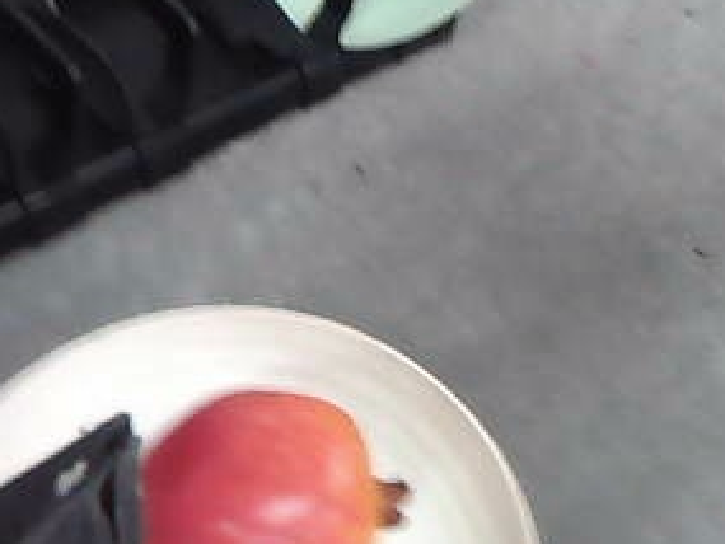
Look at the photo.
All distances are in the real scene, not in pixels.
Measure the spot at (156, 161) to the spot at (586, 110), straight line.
approx. 22.5 cm
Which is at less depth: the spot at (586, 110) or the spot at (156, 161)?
the spot at (156, 161)
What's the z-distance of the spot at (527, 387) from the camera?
approx. 48.5 cm
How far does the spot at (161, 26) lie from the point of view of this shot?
approx. 49.6 cm
